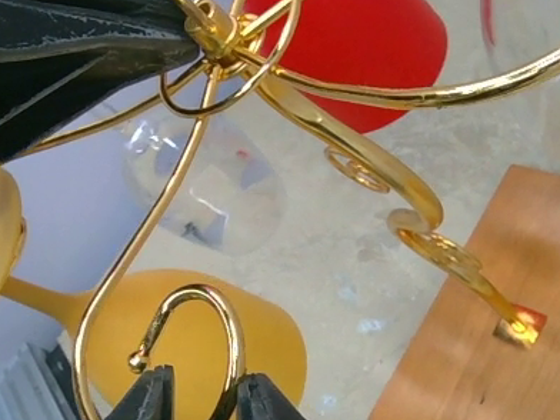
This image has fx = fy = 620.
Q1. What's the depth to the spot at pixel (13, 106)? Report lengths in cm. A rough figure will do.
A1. 18 cm.

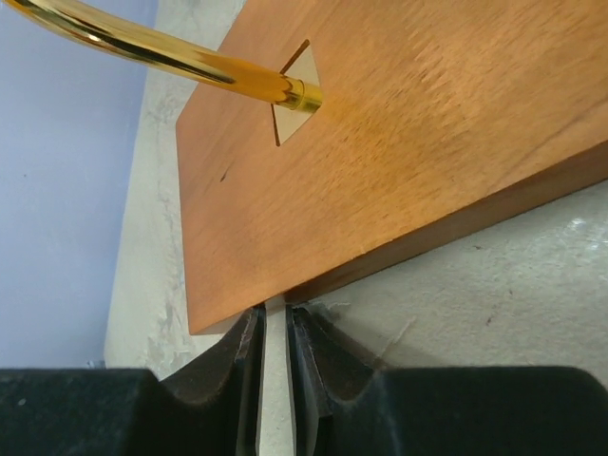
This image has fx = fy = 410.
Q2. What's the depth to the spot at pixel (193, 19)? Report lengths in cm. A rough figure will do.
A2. 29 cm.

